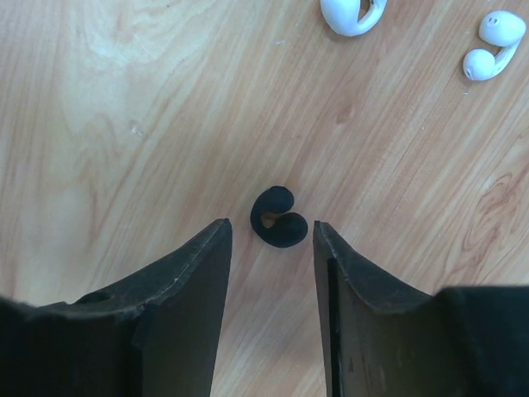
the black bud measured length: 1 inch
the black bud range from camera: 7 inches
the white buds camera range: 6 inches
